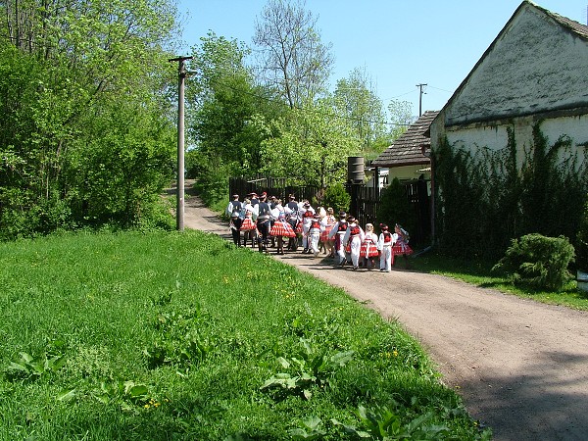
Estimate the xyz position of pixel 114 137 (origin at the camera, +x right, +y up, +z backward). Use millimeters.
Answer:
(-6848, 3153, -22828)

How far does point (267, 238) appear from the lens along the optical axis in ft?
63.4

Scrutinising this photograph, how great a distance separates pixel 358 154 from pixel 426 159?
941 centimetres

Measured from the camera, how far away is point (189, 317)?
8727 millimetres

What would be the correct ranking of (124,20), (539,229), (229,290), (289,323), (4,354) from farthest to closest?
(124,20)
(539,229)
(229,290)
(289,323)
(4,354)

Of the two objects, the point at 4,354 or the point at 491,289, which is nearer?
the point at 4,354

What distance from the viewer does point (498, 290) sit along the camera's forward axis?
1256cm

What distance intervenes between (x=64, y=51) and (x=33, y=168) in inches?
214

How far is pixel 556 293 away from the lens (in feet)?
39.5

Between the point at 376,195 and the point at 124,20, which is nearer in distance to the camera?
the point at 376,195

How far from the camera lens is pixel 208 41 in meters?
50.0

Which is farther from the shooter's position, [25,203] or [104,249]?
[25,203]

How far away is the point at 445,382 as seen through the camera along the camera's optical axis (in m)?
6.95

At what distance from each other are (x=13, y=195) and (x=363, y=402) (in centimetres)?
2074

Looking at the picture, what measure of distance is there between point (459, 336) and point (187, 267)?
23.0 feet

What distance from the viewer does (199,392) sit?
19.8 feet

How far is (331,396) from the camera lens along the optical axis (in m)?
6.05

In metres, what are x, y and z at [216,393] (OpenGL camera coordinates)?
(-0.78, -1.73, -6.01)

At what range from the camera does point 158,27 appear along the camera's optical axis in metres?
28.5

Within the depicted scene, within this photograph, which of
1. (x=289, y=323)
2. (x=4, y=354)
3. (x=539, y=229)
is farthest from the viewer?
(x=539, y=229)

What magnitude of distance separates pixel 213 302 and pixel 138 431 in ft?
16.1

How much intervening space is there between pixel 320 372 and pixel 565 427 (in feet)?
7.92

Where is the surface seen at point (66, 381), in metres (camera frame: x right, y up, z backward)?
(-2.37, -1.68, -6.23)
